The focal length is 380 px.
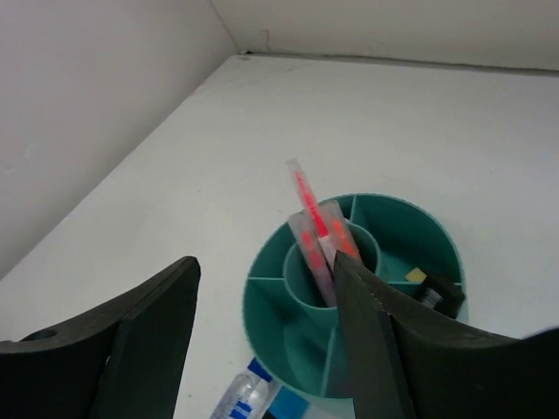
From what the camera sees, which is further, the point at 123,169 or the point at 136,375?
the point at 123,169

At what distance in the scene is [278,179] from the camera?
48.0 centimetres

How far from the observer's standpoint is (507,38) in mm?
429

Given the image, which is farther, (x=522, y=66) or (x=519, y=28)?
(x=522, y=66)

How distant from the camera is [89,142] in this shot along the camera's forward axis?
685 mm

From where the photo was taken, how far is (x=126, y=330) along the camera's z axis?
79 mm

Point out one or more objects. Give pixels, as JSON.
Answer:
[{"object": "tiny tan block", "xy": [414, 274]}]

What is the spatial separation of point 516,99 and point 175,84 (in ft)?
1.967

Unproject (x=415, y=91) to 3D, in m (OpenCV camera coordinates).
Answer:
(0.171, -0.148, 0.474)

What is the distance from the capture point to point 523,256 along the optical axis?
0.974 feet

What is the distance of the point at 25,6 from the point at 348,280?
0.692 meters

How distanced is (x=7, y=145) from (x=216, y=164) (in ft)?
1.157

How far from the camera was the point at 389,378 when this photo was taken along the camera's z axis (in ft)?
0.242

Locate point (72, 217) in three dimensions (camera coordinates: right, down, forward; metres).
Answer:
(-0.360, 0.014, 0.649)

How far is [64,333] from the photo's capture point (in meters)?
0.074

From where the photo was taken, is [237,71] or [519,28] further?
[237,71]

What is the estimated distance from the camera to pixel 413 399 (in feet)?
0.202

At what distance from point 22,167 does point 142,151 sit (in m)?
0.195
